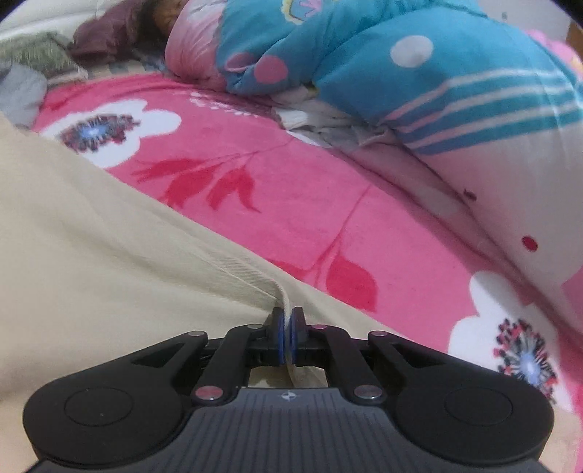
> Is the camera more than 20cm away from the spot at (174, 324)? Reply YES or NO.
NO
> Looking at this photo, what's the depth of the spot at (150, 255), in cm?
about 14.8cm
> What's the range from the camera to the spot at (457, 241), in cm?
about 28.9cm
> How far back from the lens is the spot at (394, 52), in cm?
about 25.0cm
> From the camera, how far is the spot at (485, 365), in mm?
about 174mm
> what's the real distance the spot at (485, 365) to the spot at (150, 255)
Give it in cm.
about 27.1cm
